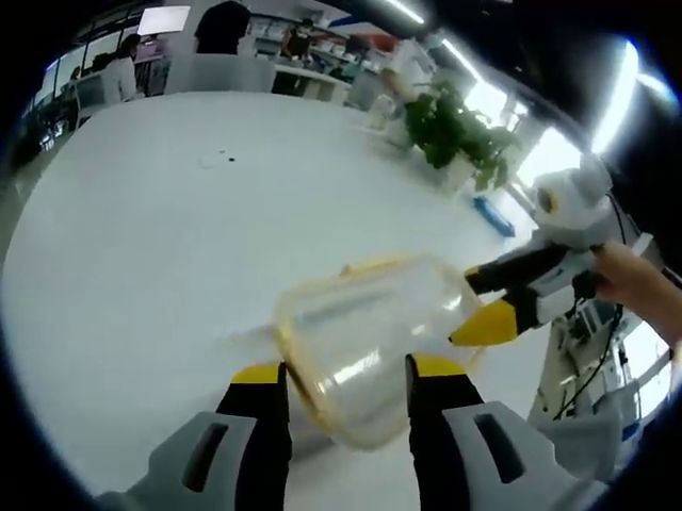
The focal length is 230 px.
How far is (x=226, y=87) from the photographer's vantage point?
23.08 inches

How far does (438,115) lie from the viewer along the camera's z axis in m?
0.487

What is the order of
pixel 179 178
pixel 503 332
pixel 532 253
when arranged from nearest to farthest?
pixel 503 332 → pixel 532 253 → pixel 179 178

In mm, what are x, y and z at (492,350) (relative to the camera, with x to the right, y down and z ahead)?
(210, 138, 257)

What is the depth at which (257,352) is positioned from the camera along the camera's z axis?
158 mm

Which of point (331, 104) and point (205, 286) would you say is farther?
point (331, 104)

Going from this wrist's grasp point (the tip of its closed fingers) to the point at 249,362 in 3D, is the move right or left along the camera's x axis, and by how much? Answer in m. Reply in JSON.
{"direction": "left", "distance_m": 0.074}

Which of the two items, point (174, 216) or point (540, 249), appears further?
point (174, 216)

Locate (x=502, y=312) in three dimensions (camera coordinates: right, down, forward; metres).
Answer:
(0.100, 0.037, 0.119)

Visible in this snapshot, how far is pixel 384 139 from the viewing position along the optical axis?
70.8 centimetres

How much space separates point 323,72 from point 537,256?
4840mm

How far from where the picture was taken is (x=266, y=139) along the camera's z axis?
0.393 meters

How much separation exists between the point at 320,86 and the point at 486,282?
337.9cm

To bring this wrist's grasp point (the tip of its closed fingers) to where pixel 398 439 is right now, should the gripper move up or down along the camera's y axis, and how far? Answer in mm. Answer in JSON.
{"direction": "down", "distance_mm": 109}

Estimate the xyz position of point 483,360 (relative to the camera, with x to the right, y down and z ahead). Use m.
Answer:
(0.181, 0.141, 0.240)

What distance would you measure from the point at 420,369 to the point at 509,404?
10.91 inches

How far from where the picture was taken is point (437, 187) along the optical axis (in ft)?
1.907

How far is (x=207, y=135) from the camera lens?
0.332 meters

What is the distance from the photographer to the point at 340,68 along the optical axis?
312.7cm

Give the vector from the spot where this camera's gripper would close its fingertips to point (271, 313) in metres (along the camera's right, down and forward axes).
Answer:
(-0.064, 0.000, 0.061)

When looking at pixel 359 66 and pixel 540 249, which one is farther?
pixel 359 66

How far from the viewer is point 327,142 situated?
0.490 m

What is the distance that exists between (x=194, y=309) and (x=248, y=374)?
111mm

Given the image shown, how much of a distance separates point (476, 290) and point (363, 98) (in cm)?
192.3

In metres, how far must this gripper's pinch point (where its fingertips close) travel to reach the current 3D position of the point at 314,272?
0.119

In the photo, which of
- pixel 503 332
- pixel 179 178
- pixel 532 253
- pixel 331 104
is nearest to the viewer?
pixel 503 332

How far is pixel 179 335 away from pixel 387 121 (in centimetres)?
86.4
